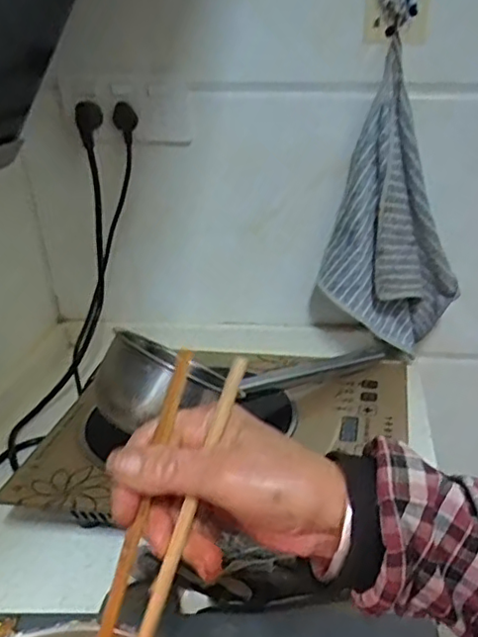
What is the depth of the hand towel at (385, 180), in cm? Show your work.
Opposite edges: (397, 38), (324, 296)
Physical size ≈ 39.2 cm
Apparent size = √((397 - 324)² + (296 - 38)²) = 268 px
Focal length ≈ 620 px
Distance from the camera = focal length · physical size / apparent size = 620 · 39.2 / 268 = 90.7 cm
